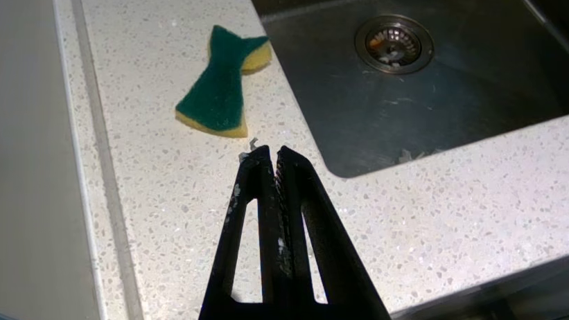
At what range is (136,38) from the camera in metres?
0.39

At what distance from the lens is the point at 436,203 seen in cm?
32.6

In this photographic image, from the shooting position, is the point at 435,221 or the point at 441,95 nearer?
the point at 435,221

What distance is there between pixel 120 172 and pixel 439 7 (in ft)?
2.00

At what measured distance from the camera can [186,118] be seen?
1.117 ft

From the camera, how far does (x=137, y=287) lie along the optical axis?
0.27 metres

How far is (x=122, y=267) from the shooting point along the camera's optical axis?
0.856 feet

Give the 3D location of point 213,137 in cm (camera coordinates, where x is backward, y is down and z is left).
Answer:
(-34.3, -1.7, 5.6)

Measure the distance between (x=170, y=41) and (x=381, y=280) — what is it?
262 mm

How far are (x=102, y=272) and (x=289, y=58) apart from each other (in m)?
0.49

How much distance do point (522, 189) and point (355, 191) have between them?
4.70 inches

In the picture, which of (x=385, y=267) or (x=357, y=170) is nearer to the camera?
(x=385, y=267)

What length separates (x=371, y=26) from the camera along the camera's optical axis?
71.7cm

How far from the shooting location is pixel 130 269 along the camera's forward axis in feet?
0.90

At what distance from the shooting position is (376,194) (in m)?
0.33

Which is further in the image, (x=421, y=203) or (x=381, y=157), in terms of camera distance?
(x=381, y=157)

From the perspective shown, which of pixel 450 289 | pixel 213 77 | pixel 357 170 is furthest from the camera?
pixel 357 170

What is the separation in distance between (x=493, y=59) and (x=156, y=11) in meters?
0.51

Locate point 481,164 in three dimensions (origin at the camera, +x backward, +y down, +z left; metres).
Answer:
(-0.346, 0.004, -0.142)

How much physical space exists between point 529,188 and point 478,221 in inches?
1.98

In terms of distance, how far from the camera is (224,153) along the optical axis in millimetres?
336

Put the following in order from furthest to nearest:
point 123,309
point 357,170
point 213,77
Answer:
point 357,170, point 213,77, point 123,309

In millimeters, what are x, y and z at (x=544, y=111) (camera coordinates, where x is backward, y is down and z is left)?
(-649, -65, -347)
